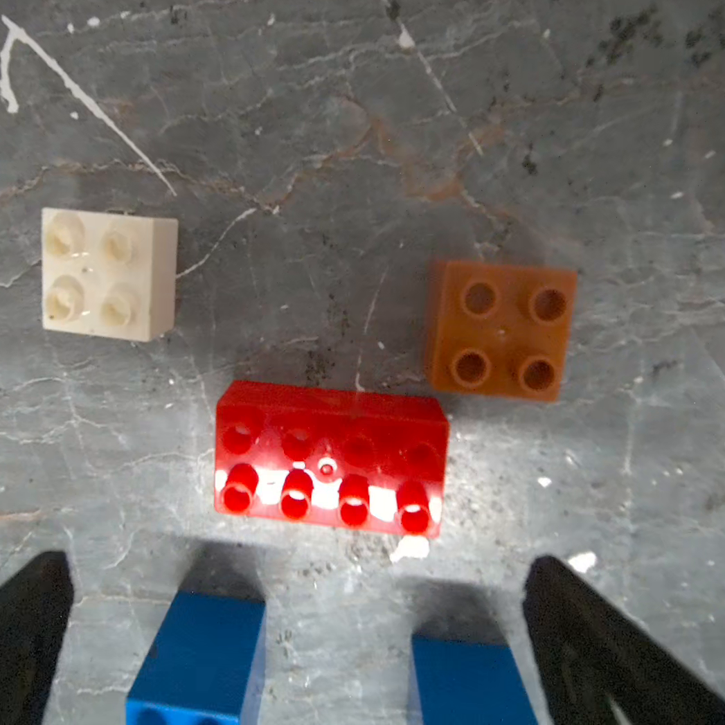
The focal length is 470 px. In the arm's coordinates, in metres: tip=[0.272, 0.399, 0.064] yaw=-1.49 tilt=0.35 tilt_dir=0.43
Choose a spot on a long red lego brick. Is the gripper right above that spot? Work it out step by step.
Long red lego brick: at (330, 458)
Where the gripper would land: (321, 490)
Gap right in the picture ≈ 0.002 m
Gap up in the picture ≈ 0.009 m
Picture right, in the arm's axes = (cos(yaw), sin(yaw)) = (cos(-1.49), sin(-1.49)) = (0.081, -0.997)
Picture up, in the arm's axes = (-sin(yaw), cos(yaw)) = (0.997, 0.081)
Move = gap right × picture right + gap up × picture up = 0.002 × (0.081, -0.997) + 0.009 × (0.997, 0.081) = (0.009, -0.001) m
Target = tip + move = (0.272, 0.399) + (0.009, -0.001) = (0.281, 0.398) m
Distance to move = √(0.009² + (-0.001)²) = 0.009 m
Lined up (within 0.02 m)? 0.009 < 0.02, so yes
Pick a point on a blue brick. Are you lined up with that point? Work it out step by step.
Blue brick: at (469, 688)
Where the gripper would land: (321, 490)
Gap right in the picture ≈ 0.043 m
Gap up in the picture ≈ -0.059 m
Picture right, in the arm's axes = (cos(yaw), sin(yaw)) = (cos(-1.49), sin(-1.49)) = (0.081, -0.997)
Picture up, in the arm's axes = (-sin(yaw), cos(yaw)) = (0.997, 0.081)
Move = gap right × picture right + gap up × picture up = 0.043 × (0.081, -0.997) + (-0.059) × (0.997, 0.081) = (-0.055, -0.048) m
Target = tip + move = (0.272, 0.399) + (-0.055, -0.048) = (0.217, 0.351) m
Distance to move = √((-0.055)² + (-0.048)²) = 0.073 m
Lined up (within 0.02 m)? 0.073 ≥ 0.02, so no
